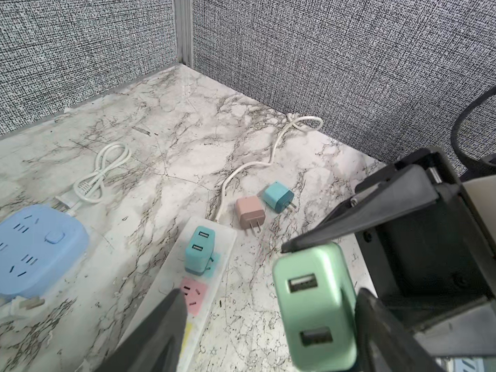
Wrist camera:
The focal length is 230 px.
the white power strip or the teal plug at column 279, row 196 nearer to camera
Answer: The white power strip
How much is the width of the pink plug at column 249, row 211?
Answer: 2 inches
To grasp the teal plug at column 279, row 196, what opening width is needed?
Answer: 2 inches
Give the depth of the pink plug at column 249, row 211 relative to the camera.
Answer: 15 inches
